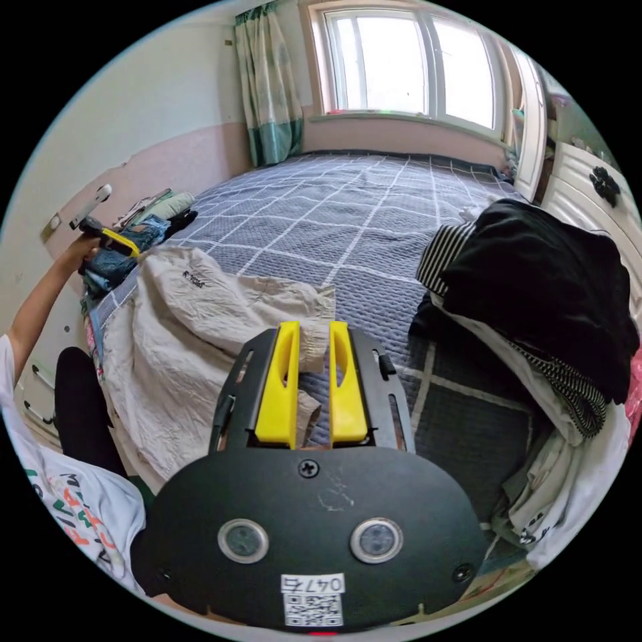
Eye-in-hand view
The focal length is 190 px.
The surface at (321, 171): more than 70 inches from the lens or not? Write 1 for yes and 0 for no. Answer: 0
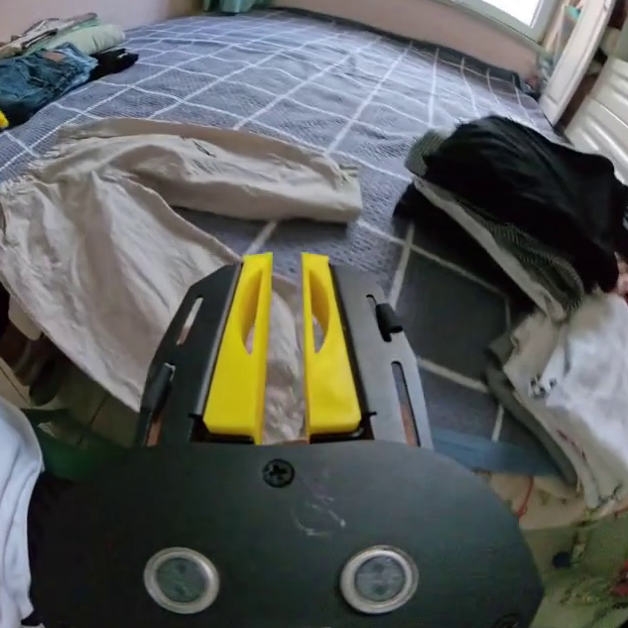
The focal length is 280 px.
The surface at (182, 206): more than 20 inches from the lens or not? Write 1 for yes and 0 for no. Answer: 0
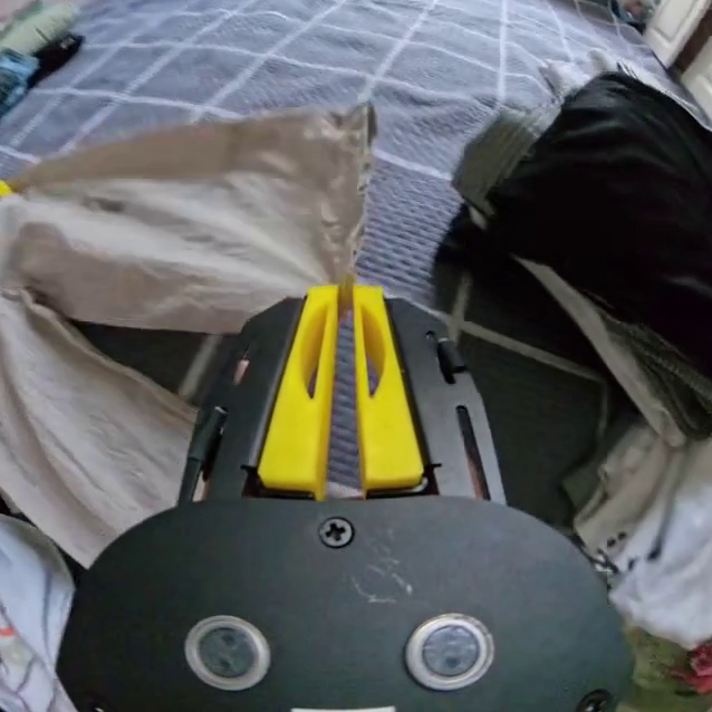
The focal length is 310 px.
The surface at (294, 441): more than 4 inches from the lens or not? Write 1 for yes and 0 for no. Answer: 0
